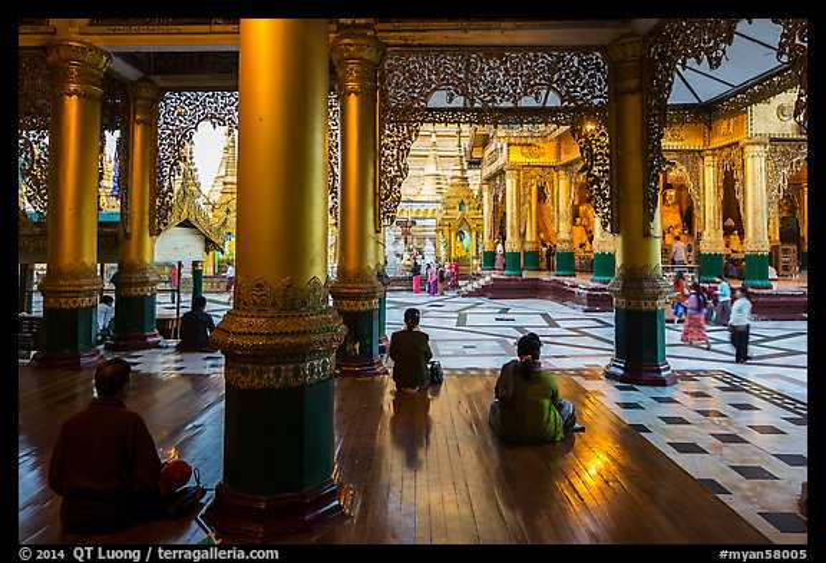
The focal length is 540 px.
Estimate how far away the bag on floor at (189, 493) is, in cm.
262.4
